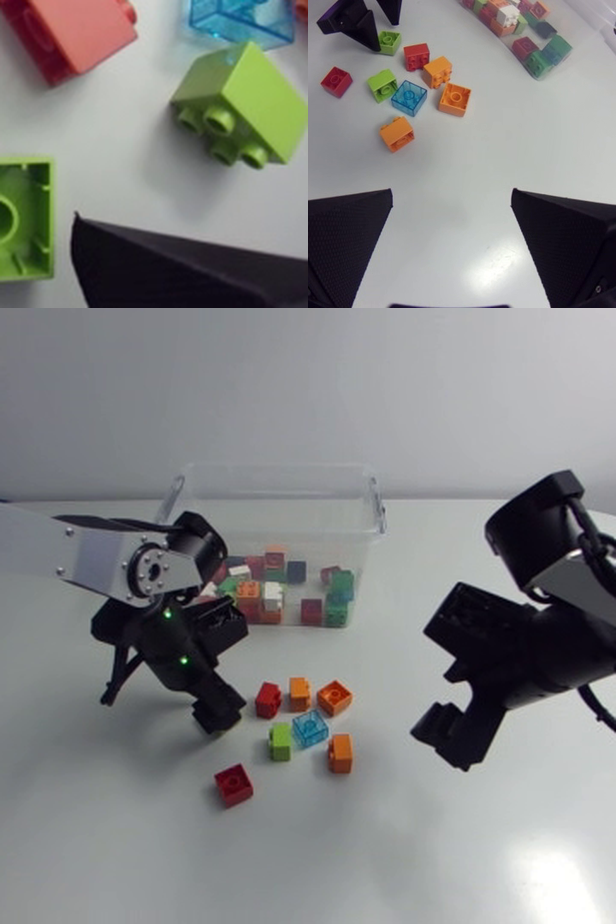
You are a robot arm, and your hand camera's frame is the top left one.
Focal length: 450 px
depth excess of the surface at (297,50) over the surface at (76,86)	3.8 cm.
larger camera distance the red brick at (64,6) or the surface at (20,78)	The surface at (20,78).
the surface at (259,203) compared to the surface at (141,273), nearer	The surface at (141,273).
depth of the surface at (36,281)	13.2 cm.
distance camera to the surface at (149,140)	14.5 cm.
